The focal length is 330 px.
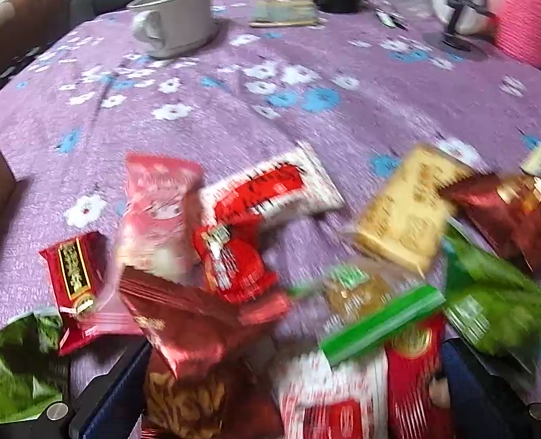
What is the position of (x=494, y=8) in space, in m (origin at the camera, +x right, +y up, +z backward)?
(0.263, 0.269, -0.272)

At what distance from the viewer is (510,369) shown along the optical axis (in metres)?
0.08

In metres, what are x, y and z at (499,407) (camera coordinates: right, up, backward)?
(0.057, -0.046, -0.057)

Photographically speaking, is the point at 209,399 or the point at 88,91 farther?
the point at 88,91

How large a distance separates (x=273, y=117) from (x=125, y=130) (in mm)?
103

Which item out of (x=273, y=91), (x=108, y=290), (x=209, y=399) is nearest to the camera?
(x=209, y=399)

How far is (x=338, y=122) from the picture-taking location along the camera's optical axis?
0.19 m

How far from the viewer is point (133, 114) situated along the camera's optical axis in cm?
21.9

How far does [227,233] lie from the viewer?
0.13 metres

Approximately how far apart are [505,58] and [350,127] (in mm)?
296

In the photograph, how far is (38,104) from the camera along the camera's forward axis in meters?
0.27

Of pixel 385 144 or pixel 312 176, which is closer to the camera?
pixel 312 176

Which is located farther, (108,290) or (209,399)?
(108,290)

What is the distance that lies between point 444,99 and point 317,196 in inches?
6.10

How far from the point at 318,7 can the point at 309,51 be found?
18.1 cm

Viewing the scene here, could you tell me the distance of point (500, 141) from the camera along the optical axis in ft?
0.60

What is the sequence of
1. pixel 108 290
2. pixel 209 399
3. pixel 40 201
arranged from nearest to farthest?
pixel 209 399, pixel 108 290, pixel 40 201

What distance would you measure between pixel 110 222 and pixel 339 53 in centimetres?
23.9

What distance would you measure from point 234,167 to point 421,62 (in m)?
0.22

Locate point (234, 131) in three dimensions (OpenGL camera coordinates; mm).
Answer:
(-21, 51, -187)

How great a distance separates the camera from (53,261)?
0.12 m

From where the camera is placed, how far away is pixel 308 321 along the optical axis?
11.7 cm

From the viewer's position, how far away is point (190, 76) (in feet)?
0.81
